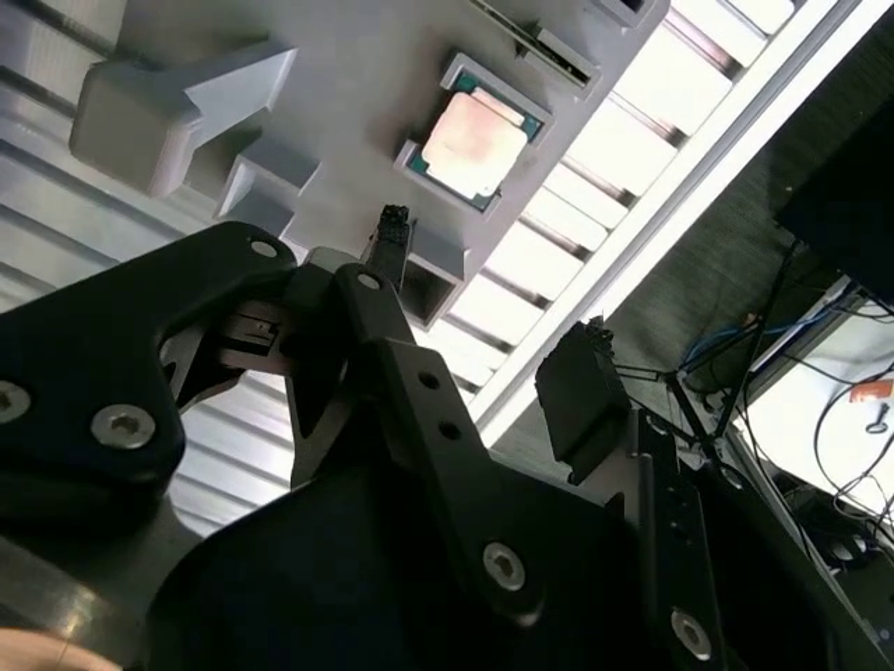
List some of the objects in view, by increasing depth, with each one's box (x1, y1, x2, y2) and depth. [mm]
- gray plastic bracket: [70, 41, 296, 197]; 153 mm
- gray plastic bracket: [520, 25, 602, 99]; 239 mm
- gray plastic bracket: [440, 53, 553, 147]; 257 mm
- square processor chip: [422, 88, 529, 200]; 273 mm
- gray plastic bracket: [394, 140, 501, 219]; 278 mm
- gray plastic bracket: [401, 222, 467, 330]; 285 mm
- gray plastic bracket: [215, 136, 318, 236]; 303 mm

